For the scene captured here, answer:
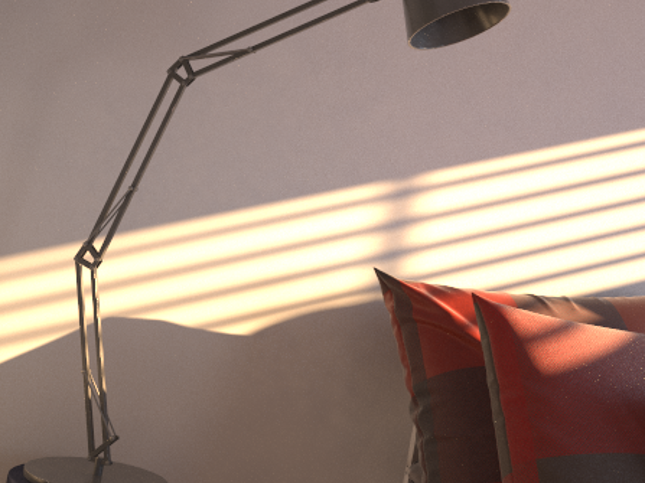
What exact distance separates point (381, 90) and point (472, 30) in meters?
0.54

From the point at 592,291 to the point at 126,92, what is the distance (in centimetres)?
119

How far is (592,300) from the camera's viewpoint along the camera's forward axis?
2805 mm

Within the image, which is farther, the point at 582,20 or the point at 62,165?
the point at 582,20

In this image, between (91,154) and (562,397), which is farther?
(91,154)

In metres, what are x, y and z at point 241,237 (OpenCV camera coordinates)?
(-0.18, -0.01, 2.81)

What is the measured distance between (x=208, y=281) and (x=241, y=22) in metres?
0.57

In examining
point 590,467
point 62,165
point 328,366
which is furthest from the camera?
point 328,366

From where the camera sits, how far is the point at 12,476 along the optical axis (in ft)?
7.97

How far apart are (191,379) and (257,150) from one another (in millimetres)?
523

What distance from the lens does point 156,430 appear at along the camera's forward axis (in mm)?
2795

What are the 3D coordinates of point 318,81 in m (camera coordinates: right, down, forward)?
(-0.01, -0.35, 2.83)

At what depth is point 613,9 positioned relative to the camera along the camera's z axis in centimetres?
299

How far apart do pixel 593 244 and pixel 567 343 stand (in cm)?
67

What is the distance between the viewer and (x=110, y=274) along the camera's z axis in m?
2.75

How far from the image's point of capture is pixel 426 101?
2.90 metres

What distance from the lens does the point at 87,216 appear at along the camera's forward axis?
273cm

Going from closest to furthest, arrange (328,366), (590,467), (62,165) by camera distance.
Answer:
1. (590,467)
2. (62,165)
3. (328,366)

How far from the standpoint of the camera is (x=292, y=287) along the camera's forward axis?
9.34 feet

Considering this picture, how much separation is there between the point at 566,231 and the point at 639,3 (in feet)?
1.87

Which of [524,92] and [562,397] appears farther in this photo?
[524,92]

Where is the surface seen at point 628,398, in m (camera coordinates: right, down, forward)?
(0.57, 0.29, 2.37)

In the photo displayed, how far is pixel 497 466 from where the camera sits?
2478 mm
